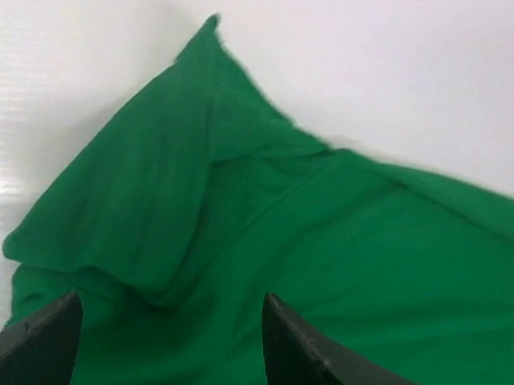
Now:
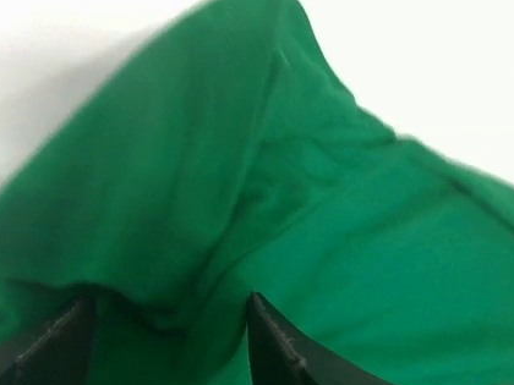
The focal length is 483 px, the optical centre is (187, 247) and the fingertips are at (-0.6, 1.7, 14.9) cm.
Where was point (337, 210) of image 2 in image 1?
[290, 210]
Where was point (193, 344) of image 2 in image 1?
[183, 317]
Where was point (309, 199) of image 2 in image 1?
[264, 204]
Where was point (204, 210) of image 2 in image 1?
[177, 220]
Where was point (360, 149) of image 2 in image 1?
[301, 161]
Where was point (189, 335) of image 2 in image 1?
[179, 310]
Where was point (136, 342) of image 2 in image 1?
[135, 313]
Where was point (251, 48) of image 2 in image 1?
[196, 99]
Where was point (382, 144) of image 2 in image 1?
[320, 156]
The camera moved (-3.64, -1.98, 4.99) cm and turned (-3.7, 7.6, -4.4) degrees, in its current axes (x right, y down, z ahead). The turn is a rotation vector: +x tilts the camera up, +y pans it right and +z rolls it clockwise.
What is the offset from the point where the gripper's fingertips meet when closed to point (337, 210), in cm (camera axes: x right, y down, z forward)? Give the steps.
In image 1: (290, 210)
Lens distortion: small
With the camera's turn undone = (290, 210) rotated by (3.7, -7.6, 4.4) degrees = (229, 185)
Shift in x = 229 − 337 = -108 px
Pixels from centre = 229 − 187 = 42 px
Depth = (focal length × move right − pixels from centre × move ahead) ÷ shift = (483 × (-3.64) − 42 × 4.99) ÷ (-108) = (-1758.12 − 209.58) ÷ (-108) = -1967.7 ÷ (-108) = 18.2 cm
Right of the camera = (x − centre x) × depth ÷ focal length = (337 − 187) × 18.2 ÷ 483 = 5.7 cm
Down from the camera = (y − centre y) × depth ÷ focal length = (210 − 247) × 18.2 ÷ 483 = -1.4 cm
Offset = (right, down, depth) − fingertips = (5.7, -1.4, 18.2) − (-0.6, 1.7, 14.9) = (6.3, -3.1, 3.3) cm
Between the fingers? no
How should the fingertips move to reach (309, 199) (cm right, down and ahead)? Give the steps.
In image 1: (264, 204)
Lens distortion: small
With the camera's turn undone = (264, 204) rotated by (3.7, -7.6, 4.4) degrees = (204, 177)
Shift in x = 204 − 309 = -105 px
Pixels from centre = 204 − 187 = 17 px
Depth = (focal length × move right − pixels from centre × move ahead) ÷ shift = (483 × (-3.64) − 17 × 4.99) ÷ (-105) = (-1758.12 − 84.83) ÷ (-105) = -1842.95 ÷ (-105) = 17.6 cm
Right of the camera = (x − centre x) × depth ÷ focal length = (309 − 187) × 17.6 ÷ 483 = 4.4 cm
Down from the camera = (y − centre y) × depth ÷ focal length = (199 − 247) × 17.6 ÷ 483 = -1.7 cm
Offset = (right, down, depth) − fingertips = (4.4, -1.7, 17.6) − (-0.6, 1.7, 14.9) = (5.0, -3.4, 2.7) cm
Between the fingers? no
